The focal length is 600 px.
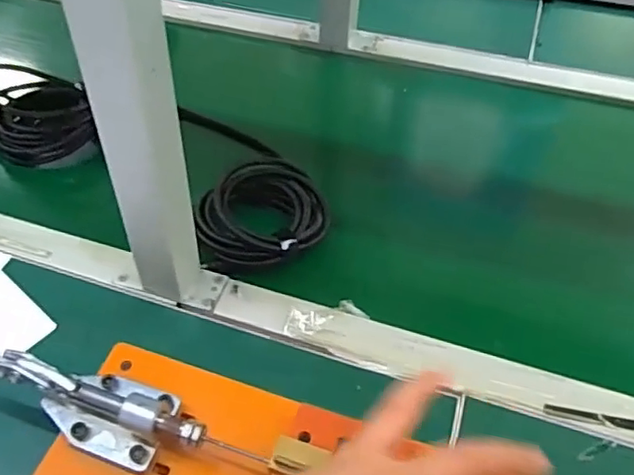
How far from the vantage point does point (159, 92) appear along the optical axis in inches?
14.90

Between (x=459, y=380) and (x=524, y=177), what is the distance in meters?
1.41

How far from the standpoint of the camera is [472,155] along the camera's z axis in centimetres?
176.6

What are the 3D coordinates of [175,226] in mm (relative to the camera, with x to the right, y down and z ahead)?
(-110, -9, 465)

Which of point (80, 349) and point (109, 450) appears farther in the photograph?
point (80, 349)

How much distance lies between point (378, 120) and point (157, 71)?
1379mm

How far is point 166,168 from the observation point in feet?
1.37

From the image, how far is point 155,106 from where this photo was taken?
1.246ft

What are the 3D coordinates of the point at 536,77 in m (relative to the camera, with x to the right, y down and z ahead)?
(0.270, -0.198, 0.771)

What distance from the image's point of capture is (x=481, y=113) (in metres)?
1.71

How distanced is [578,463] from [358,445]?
24.7 cm

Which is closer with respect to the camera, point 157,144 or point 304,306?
point 157,144

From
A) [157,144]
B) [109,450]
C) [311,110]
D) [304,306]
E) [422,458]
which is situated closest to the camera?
[422,458]

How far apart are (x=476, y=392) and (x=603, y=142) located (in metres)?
1.42

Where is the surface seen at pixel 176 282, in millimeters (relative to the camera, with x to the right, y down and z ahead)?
(-117, 38, 498)

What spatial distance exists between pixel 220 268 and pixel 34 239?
185 millimetres

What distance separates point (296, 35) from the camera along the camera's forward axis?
814 mm

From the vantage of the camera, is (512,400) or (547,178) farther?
(547,178)

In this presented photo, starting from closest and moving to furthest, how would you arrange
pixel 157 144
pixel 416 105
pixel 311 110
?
1. pixel 157 144
2. pixel 311 110
3. pixel 416 105

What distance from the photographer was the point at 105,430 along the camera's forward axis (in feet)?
1.17

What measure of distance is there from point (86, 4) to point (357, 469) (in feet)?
0.91

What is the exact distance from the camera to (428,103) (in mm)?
1698

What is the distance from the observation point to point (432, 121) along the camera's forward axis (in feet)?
5.65
